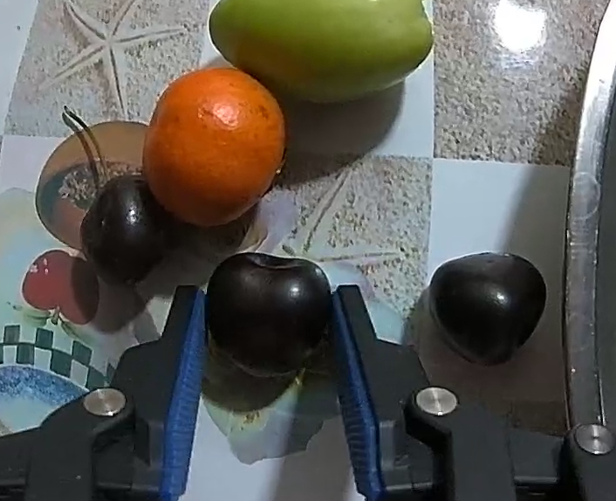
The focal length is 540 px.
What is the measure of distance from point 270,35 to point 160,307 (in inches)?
3.04

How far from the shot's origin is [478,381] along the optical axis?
0.131 metres

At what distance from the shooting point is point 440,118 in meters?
0.138

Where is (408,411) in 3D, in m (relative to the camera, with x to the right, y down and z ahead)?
(0.016, 0.026, 0.082)

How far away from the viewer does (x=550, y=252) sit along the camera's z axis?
0.432 feet

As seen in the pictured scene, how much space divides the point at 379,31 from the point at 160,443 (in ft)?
0.300

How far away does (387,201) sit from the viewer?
138mm

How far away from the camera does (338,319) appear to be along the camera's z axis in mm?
113

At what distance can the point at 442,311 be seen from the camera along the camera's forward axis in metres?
0.119

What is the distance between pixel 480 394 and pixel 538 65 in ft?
0.298

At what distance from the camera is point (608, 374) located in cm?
11.8

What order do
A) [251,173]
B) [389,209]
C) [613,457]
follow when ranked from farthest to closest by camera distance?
[389,209] > [251,173] > [613,457]

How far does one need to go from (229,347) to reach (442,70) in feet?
0.302

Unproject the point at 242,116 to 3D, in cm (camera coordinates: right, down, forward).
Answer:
(-1.4, -2.9, 11.2)

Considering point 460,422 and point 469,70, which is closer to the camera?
point 460,422

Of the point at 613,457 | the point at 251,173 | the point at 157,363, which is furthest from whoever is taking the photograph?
the point at 251,173

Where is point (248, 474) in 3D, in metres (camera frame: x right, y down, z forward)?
(-0.015, 0.061, 0.136)

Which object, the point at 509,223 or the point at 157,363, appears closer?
the point at 157,363

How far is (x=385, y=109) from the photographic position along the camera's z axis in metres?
0.140

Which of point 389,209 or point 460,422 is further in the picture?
point 389,209

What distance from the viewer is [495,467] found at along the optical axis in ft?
0.226

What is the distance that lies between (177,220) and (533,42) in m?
0.111

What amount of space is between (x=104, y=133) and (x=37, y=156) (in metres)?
0.025
